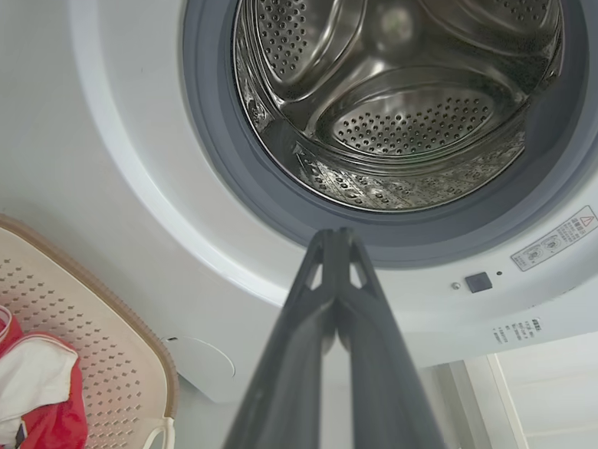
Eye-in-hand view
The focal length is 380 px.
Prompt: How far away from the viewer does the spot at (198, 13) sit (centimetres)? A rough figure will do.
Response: 29 cm

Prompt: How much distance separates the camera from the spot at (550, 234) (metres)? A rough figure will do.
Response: 0.32 m

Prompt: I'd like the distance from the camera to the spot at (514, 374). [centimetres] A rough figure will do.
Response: 182 cm

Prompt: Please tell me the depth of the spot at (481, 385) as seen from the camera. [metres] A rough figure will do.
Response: 1.89 m

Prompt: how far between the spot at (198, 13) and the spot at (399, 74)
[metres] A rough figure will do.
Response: 0.44 m

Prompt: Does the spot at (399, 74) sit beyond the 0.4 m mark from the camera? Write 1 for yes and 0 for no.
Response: 1

